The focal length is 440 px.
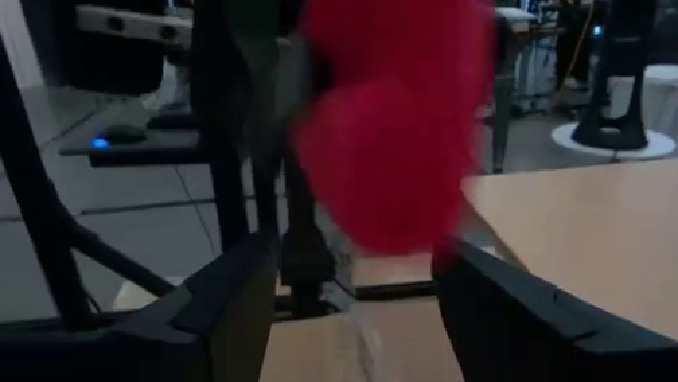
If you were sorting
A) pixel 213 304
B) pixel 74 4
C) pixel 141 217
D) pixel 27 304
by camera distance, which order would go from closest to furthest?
pixel 213 304, pixel 74 4, pixel 27 304, pixel 141 217

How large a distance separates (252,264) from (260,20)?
0.119 meters

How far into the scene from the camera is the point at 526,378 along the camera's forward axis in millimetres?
71

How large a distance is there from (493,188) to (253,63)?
1.125 m

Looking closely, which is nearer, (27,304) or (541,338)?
(541,338)

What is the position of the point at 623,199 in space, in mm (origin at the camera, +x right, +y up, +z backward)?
(704, -21, -1111)

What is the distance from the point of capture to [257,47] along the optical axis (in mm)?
169

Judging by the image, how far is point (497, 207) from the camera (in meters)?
1.100

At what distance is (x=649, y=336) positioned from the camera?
0.063 m

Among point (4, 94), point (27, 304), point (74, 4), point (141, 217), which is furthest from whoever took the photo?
point (141, 217)

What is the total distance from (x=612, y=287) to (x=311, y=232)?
1.843ft

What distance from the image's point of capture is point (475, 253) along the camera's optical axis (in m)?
0.094

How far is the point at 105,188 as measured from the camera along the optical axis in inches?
123.09

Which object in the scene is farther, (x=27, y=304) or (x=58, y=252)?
(x=27, y=304)

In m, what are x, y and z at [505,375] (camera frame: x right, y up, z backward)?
(0.028, -0.032, -0.077)

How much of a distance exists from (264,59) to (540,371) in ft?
0.464

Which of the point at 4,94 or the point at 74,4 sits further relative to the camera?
the point at 4,94

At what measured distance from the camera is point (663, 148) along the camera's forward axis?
154.9 cm

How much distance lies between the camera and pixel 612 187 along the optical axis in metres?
1.178

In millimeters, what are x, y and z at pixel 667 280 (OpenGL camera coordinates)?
(590, -160, -815)

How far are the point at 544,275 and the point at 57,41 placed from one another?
866mm

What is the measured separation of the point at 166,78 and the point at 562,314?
188 mm

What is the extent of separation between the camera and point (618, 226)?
991 mm
